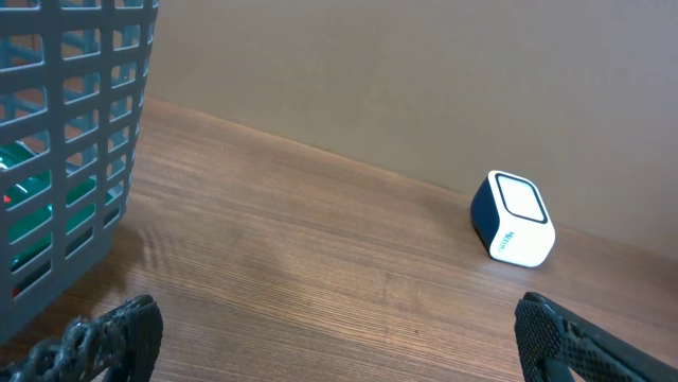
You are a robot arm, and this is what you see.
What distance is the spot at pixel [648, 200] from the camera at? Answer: Roughly 62.7 centimeters.
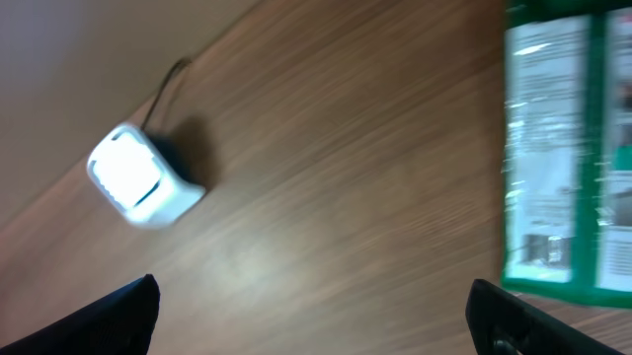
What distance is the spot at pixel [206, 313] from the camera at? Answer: Roughly 44.8 centimeters.
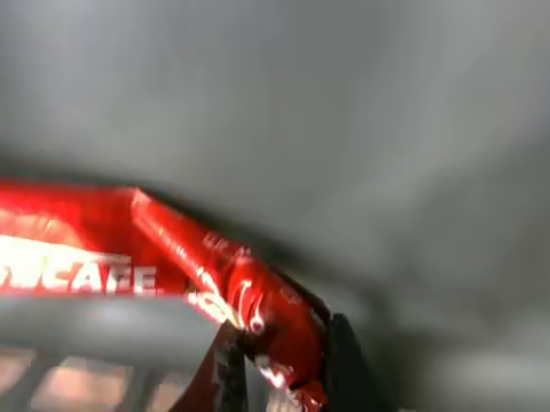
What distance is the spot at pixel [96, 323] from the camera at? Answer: Roughly 11.6 centimeters.
